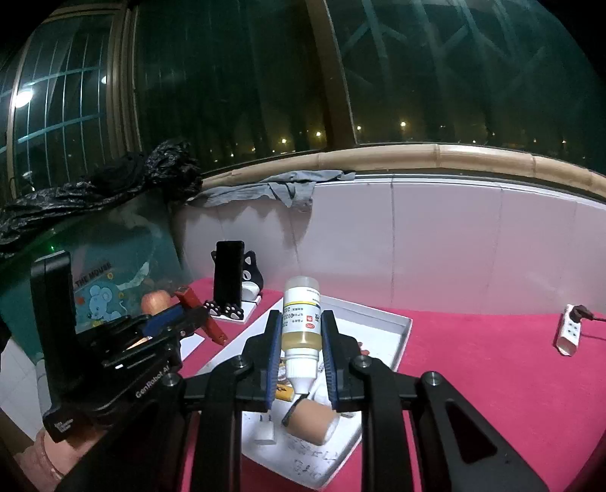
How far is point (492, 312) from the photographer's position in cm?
33.6

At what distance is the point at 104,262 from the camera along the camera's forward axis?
0.388 metres

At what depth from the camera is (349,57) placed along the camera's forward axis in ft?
1.351

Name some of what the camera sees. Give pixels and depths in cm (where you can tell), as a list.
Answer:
- power strip (567, 332)
- red bar (214, 332): 21.3 cm
- tan roll (311, 420): 21.7 cm

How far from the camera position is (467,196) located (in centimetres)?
29.2

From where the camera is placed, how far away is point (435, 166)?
32.5 cm

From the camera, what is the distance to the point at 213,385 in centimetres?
6.1

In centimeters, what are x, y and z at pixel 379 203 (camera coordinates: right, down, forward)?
(13.1, -8.7, 36.6)

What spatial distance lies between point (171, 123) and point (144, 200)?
1.342 ft

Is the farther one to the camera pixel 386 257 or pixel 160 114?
pixel 160 114

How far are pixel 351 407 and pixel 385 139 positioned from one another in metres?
0.535

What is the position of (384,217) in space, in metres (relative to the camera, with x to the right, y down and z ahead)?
(0.141, -0.063, 0.372)

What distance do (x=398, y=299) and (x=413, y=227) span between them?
14.9 centimetres

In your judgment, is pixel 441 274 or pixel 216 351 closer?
pixel 441 274

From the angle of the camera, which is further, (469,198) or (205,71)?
(205,71)

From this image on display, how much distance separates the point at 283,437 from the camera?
0.771 ft

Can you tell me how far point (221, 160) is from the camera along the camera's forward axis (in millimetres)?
661

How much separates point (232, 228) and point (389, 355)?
1.394 feet
